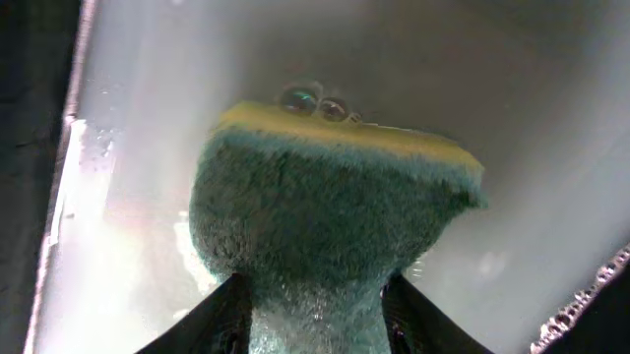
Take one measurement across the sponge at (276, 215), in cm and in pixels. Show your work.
Real span ≈ 5.7 cm
Opposite edges: (195, 181), (404, 269)
Apparent span = sqrt((404 - 195)^2 + (269 - 181)^2) = 227 px
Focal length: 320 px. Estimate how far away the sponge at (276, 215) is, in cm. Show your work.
Distance from the camera = focal length * real span / apparent span = 320 * 5.7 / 227 = 8.0 cm
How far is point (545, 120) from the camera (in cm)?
8.7
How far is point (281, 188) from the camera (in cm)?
7.2
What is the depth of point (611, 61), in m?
0.08
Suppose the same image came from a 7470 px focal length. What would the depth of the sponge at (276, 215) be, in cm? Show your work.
Distance from the camera = focal length * real span / apparent span = 7470 * 5.7 / 227 = 187.6 cm
